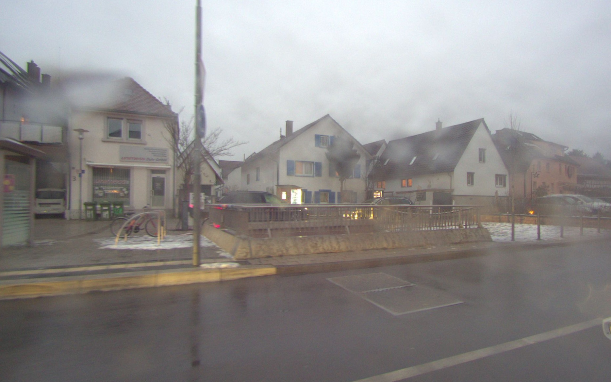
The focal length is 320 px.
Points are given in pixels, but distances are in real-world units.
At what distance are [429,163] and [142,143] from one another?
27.6 metres

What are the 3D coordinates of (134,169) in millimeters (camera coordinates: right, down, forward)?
(-10586, -1302, 19983)

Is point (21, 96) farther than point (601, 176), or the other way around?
point (601, 176)

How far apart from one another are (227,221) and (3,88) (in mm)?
18488

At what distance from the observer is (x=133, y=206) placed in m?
19.9

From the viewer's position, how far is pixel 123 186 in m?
19.9

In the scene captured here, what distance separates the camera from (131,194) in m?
19.9

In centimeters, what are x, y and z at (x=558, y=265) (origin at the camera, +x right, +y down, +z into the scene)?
(528, 150, 668)

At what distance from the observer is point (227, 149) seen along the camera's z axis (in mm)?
13803

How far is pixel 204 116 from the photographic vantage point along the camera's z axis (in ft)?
20.2

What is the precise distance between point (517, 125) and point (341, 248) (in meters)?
17.5

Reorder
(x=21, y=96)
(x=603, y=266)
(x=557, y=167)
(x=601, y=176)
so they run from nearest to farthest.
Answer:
(x=603, y=266) < (x=21, y=96) < (x=557, y=167) < (x=601, y=176)

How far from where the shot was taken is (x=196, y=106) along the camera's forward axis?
19.0 feet

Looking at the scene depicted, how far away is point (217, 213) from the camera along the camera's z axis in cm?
984

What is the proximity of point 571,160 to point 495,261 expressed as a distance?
186 ft

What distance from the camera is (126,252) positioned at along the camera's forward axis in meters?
7.40

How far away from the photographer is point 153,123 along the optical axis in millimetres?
20458

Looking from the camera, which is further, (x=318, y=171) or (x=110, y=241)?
(x=318, y=171)

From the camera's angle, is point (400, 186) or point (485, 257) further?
point (400, 186)

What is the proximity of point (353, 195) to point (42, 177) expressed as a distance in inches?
916

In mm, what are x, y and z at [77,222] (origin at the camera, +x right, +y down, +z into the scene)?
(-13133, 1738, 18544)

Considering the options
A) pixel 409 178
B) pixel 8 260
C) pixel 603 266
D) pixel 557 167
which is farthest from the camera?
pixel 557 167

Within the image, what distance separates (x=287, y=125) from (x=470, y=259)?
2508 cm
